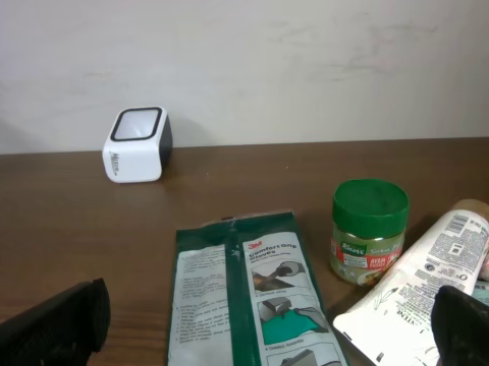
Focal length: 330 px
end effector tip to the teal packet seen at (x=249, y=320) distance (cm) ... 19.1
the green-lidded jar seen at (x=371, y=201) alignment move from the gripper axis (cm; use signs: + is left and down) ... (-9.3, 6.4)
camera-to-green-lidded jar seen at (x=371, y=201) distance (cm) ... 28.8
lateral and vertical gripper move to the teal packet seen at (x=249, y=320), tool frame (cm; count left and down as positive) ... (1.2, 14.4)
